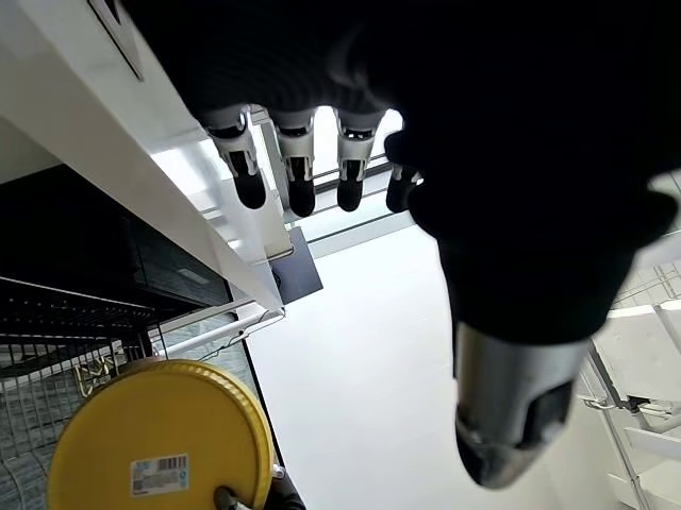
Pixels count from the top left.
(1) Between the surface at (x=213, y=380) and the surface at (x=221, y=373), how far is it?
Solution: 1.2 centimetres
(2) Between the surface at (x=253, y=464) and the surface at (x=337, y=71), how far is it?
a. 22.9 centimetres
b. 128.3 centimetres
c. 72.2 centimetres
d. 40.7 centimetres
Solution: d
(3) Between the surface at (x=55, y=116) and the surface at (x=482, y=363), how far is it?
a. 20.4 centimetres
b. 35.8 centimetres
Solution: a
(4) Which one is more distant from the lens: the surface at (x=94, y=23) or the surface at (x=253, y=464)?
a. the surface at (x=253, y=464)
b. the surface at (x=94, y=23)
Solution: a
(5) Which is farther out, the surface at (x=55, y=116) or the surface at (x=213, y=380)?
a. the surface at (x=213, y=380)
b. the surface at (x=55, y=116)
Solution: a
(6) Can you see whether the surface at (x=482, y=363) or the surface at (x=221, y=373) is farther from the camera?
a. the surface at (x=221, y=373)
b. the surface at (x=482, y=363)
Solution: a
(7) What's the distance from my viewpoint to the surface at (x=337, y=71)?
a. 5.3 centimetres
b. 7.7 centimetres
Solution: b
